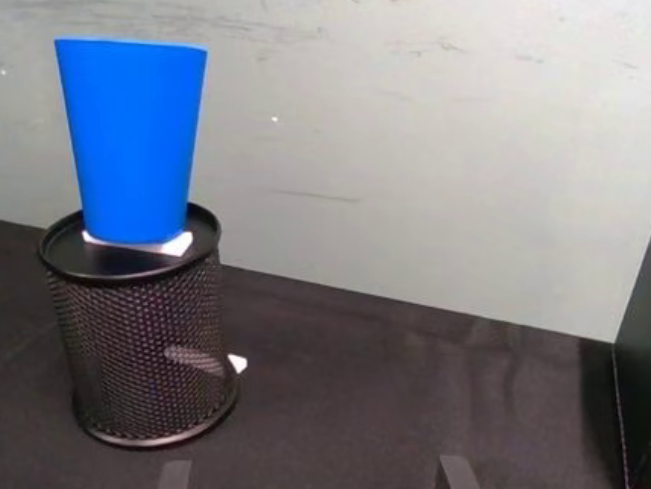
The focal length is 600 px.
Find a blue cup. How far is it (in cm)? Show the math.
Location: (131, 93)
Edges: (115, 242), (131, 42)
Size in pixels = √((131 − 115)² + (242 − 42)²) = 201 px
Physical size ≈ 8.1 cm
Distance = focal length × physical size ÷ size in pixels = 600 × 8.1 ÷ 201 = 24.2 cm
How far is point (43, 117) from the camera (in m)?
0.836
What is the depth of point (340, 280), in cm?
77.5
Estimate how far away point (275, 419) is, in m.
0.312
